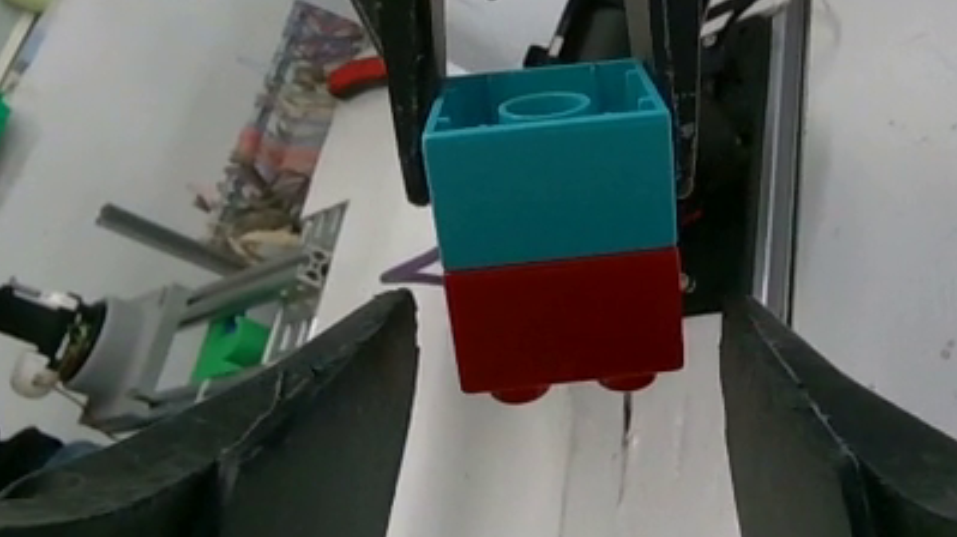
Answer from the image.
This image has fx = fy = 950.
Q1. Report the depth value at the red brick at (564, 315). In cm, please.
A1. 12.8 centimeters or so.

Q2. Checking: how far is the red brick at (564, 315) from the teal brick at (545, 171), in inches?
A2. I'd say 0.8 inches.

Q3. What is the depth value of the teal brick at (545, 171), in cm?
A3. Maybe 12.2 centimeters.

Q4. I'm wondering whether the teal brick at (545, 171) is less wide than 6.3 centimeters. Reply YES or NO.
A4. YES

